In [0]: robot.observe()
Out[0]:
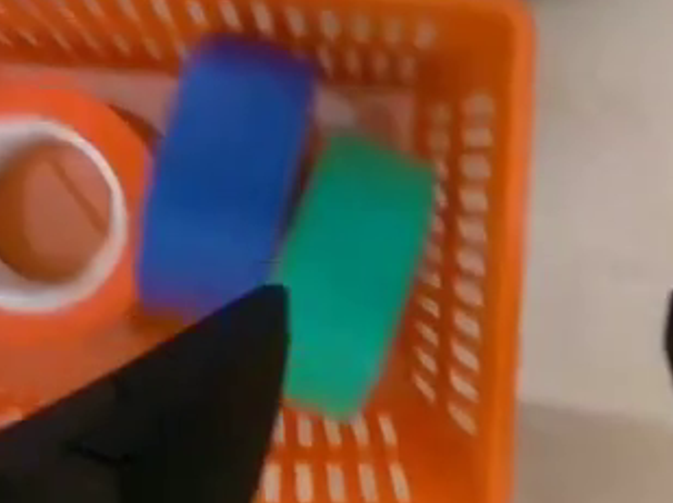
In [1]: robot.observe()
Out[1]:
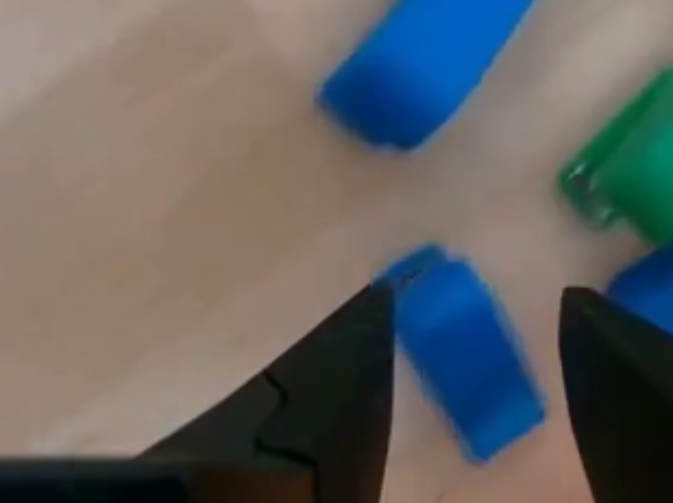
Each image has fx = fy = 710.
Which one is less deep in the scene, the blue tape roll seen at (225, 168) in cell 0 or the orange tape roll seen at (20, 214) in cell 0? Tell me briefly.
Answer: Looks like the blue tape roll.
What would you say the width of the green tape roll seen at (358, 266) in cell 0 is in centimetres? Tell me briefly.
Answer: Something like 2.5 cm.
